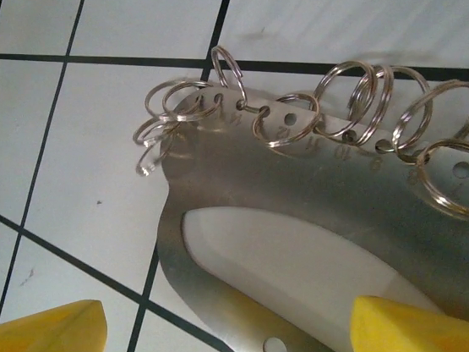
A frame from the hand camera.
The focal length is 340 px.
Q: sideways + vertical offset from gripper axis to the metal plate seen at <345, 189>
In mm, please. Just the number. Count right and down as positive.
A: (+35, -28)
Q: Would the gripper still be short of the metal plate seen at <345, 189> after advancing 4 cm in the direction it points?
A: no
